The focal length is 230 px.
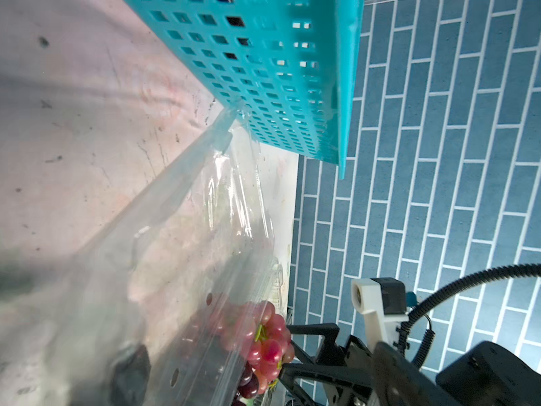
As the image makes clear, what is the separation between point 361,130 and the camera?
0.56 m

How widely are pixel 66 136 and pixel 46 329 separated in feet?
0.24

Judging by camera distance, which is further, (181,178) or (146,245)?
(181,178)

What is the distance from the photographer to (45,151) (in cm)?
8.3

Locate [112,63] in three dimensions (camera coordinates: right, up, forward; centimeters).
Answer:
(-7.4, 6.0, 10.6)

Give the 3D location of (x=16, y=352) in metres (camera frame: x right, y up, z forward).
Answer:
(-0.094, -0.051, 0.077)

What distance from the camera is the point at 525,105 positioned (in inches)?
18.36

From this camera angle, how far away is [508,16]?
472mm

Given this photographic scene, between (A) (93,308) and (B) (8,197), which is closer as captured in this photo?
(B) (8,197)

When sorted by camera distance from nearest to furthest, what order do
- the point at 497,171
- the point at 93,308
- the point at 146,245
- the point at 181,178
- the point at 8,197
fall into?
the point at 8,197, the point at 93,308, the point at 146,245, the point at 181,178, the point at 497,171

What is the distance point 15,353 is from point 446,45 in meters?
0.72

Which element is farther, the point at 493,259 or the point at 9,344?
the point at 493,259

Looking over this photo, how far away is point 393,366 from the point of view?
0.258ft

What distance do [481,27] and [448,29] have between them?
0.06 meters

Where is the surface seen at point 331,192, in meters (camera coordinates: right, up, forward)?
(0.155, 0.024, 0.595)

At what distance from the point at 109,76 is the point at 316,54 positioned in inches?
3.68

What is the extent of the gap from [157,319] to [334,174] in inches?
20.57

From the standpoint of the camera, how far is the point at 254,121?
20.0 centimetres

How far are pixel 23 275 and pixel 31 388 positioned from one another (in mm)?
44

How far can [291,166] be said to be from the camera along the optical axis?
48.1 cm

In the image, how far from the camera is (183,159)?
0.515 ft

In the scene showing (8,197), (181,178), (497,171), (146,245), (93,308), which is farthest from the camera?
(497,171)

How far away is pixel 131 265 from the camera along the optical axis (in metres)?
0.12
